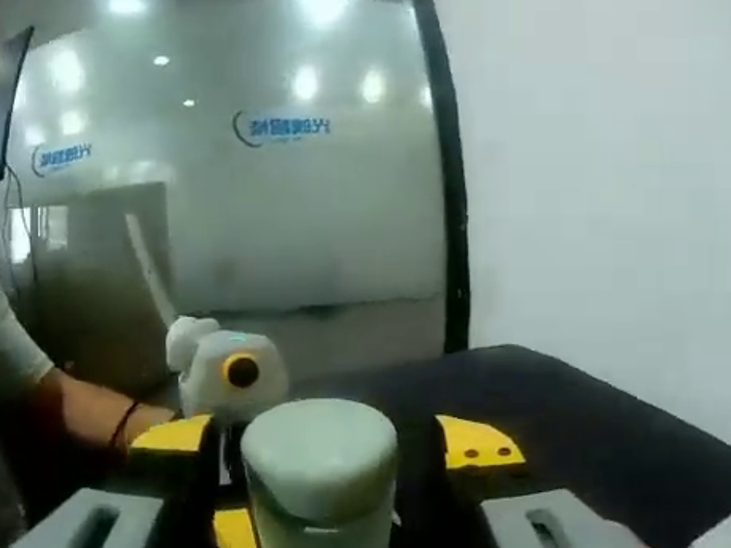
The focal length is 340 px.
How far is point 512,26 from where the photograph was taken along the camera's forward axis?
0.521 metres

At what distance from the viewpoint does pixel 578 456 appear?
0.929 feet

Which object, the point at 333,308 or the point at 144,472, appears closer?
the point at 144,472

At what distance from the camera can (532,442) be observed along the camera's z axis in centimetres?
33.1

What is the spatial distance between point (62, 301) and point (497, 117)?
1.214m

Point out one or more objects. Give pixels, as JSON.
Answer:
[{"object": "lid", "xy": [317, 461]}]

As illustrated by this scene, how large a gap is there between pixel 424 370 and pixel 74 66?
122.5cm

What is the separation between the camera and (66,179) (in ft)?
1.992

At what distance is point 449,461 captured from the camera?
0.256 ft

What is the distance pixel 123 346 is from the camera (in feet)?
2.335

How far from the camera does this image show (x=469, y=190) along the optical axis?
82.2 cm

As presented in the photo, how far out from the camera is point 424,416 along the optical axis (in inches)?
16.62

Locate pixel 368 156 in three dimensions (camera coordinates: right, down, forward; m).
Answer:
(0.012, -0.291, 0.804)

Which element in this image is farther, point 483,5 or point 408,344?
point 408,344

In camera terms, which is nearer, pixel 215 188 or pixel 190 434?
pixel 190 434

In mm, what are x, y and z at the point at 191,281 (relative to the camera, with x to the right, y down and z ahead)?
(-421, 20, 743)

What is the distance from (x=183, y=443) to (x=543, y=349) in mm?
672

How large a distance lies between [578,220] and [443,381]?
0.360m
